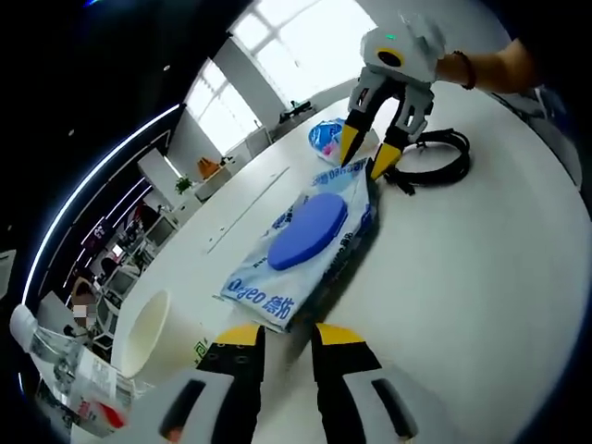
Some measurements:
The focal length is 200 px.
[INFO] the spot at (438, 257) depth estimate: 0.110 m.
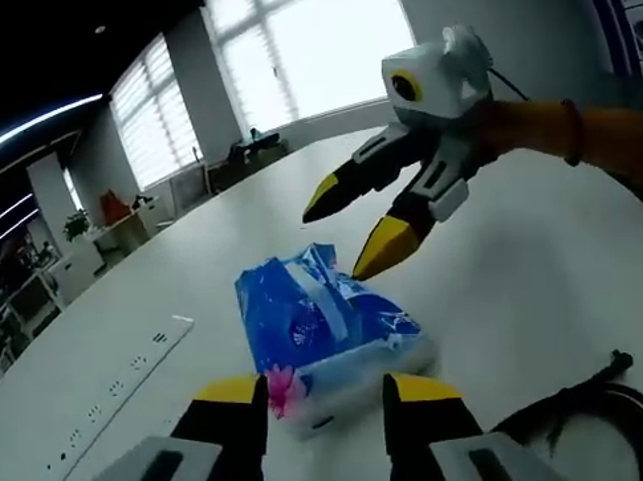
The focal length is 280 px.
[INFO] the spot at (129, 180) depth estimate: 3.413 m.
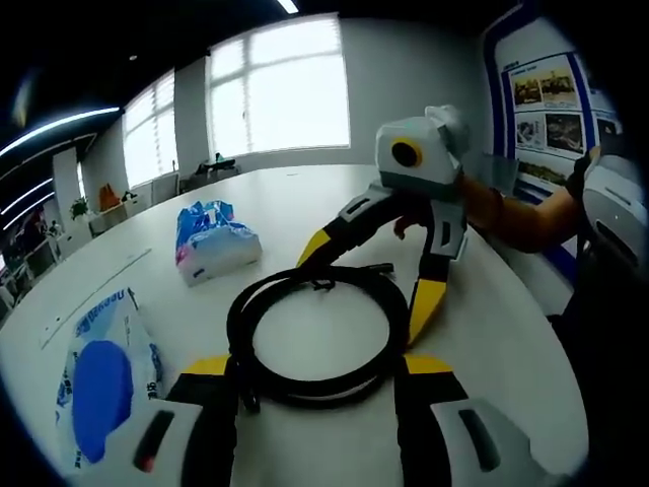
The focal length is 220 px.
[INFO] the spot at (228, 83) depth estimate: 1.744 m.
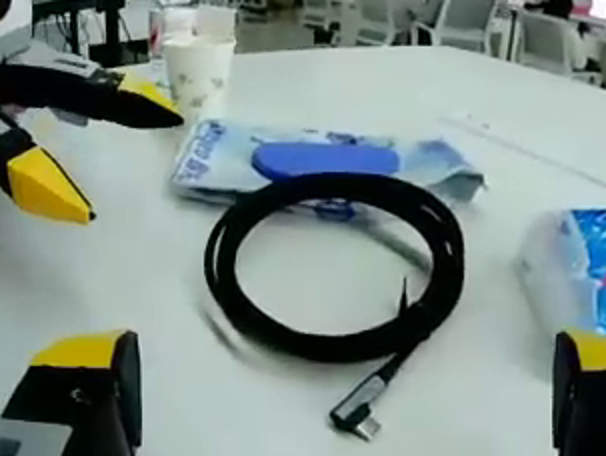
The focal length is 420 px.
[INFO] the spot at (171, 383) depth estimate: 0.158 m.
